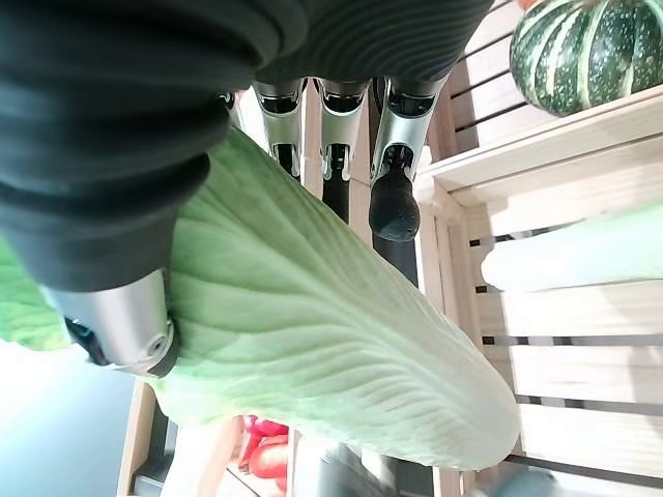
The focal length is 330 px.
lens-to-pixel <248, 378> distance (cm): 10.5
lens-to-pixel <432, 46> distance (cm): 8.0
lens-to-pixel <95, 115> distance (cm): 4.6
lens-to-pixel <465, 175> distance (cm): 45.5
lens-to-pixel <295, 312> distance (cm): 10.0
lens-to-pixel <551, 135> distance (cm): 37.4
pixel <518, 382> distance from viewpoint (cm): 46.7
distance between pixel <518, 382> and pixel <551, 135> (cm): 32.7
